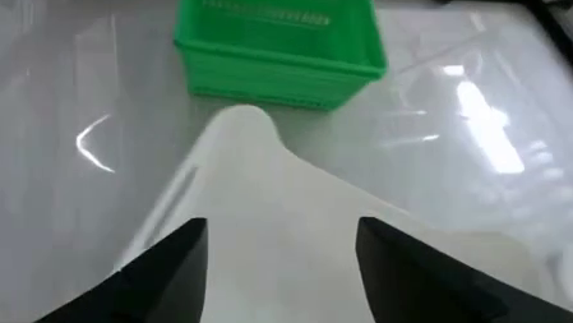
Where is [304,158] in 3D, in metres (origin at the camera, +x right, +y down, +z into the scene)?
(0.013, -0.002, 0.320)

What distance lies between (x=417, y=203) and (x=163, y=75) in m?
0.222

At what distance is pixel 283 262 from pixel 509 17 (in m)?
0.423

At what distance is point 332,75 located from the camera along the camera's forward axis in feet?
0.958

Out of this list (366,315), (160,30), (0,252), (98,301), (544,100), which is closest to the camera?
(98,301)

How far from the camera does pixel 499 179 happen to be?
1.206 ft

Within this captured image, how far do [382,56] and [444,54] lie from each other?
0.557ft

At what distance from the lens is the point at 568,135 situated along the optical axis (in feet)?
1.388

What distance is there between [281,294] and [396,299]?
0.180 m

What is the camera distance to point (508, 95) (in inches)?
16.98

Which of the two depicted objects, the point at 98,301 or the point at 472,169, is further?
the point at 472,169

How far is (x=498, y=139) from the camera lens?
1.288 feet

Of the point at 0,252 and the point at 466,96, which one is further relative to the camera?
the point at 466,96

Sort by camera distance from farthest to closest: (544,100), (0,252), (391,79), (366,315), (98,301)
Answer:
(544,100) > (391,79) > (366,315) > (0,252) > (98,301)

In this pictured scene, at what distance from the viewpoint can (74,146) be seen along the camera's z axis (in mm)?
270

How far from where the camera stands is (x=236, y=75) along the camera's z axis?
0.289 metres

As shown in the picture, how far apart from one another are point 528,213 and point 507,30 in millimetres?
238

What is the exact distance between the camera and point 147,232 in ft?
0.823

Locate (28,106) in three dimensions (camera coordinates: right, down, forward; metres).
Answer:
(-0.180, -0.038, 0.275)

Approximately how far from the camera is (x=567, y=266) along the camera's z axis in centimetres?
23.3

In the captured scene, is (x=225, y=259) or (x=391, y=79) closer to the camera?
(x=225, y=259)

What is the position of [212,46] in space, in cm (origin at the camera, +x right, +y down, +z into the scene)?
(-4.7, -7.2, 25.9)

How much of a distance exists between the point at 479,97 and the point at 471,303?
0.393 m
